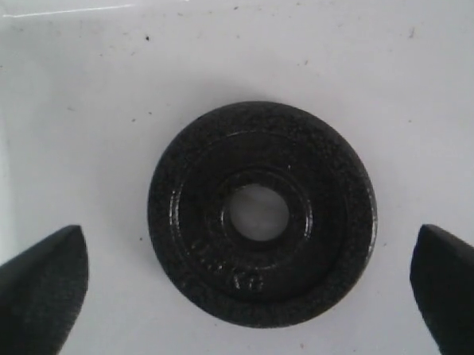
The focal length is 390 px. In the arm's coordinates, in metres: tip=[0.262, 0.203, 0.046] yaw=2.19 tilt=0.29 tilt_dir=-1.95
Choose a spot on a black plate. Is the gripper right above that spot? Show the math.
Black plate: at (262, 213)
Where the gripper would land: (268, 208)
Offset right in the picture: about -0.003 m
Offset up in the picture: about -0.003 m
Picture right, in the arm's axes = (cos(yaw), sin(yaw)) = (cos(2.19), sin(2.19)) = (-0.580, 0.814)
Picture up, in the arm's axes = (-sin(yaw), cos(yaw)) = (-0.814, -0.580)
Move = offset right * picture right + offset up * picture up = -0.003 * (-0.580, 0.814) + (-0.003) * (-0.814, -0.580) = (0.004, -0.001) m
New position = tip + move = (0.262, 0.203) + (0.004, -0.001) = (0.266, 0.202) m
Length of the move = sqrt(0.004^2 + (-0.001)^2) = 0.004 m
Lined up (within 0.02 m)? 0.004 < 0.02, so yes
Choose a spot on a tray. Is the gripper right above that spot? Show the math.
Tray: at (398, 53)
Where the gripper would land: (268, 208)
Offset right in the picture: about 0.051 m
Offset up in the picture: about 0.066 m
Picture right, in the arm's axes = (cos(yaw), sin(yaw)) = (cos(2.19), sin(2.19)) = (-0.580, 0.814)
Picture up, in the arm's axes = (-sin(yaw), cos(yaw)) = (-0.814, -0.580)
Move = offset right * picture right + offset up * picture up = 0.051 * (-0.580, 0.814) + 0.066 * (-0.814, -0.580) = (-0.083, 0.003) m
New position = tip + move = (0.262, 0.203) + (-0.083, 0.003) = (0.179, 0.206) m
Length of the move = sqrt((-0.083)^2 + 0.003^2) = 0.083 m
Lined up (within 0.02 m)? 0.083 >= 0.02, so no
